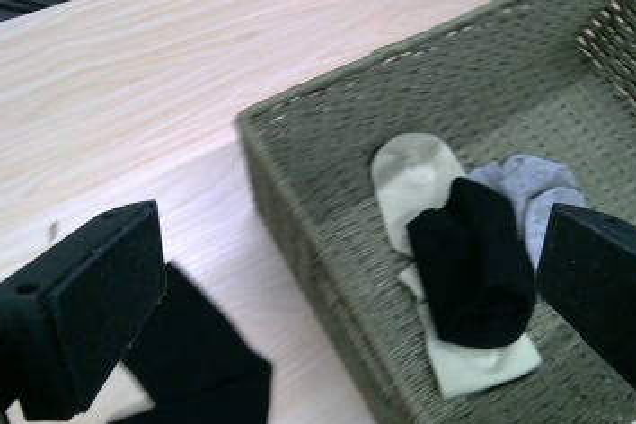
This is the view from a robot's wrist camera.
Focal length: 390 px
the black sock seen at (475, 270) span across: 7 centimeters
dist the white sock seen at (417, 167) to the black sock seen at (475, 270): 11 centimeters
the black sock seen at (475, 270) real-world length: 12 centimeters
